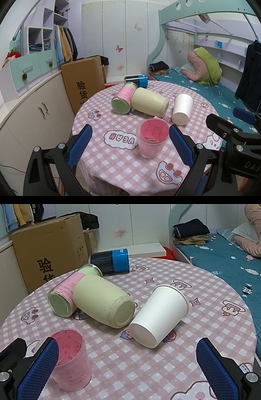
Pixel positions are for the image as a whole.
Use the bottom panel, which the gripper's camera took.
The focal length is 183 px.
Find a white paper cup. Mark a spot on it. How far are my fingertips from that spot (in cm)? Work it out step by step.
Where the fingertips would meet: pixel (127, 339), depth ≈ 12.9 cm
White paper cup: pixel (158, 315), depth ≈ 26.2 cm
Ahead = object depth - fingertip depth = 26.2 - 12.9 = 13.3 cm
Right of the fingertips ≈ 4.7 cm
Down from the fingertips ≈ 0.2 cm
Distance = sqrt(ahead^2 + right^2 + down^2) = sqrt(13.3^2 + 4.7^2 + 0.2^2) = 14.1 cm
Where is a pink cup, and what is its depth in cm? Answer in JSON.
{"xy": [70, 360], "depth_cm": 18.7}
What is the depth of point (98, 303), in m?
0.30
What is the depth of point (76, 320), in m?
0.36
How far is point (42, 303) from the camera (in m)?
0.44
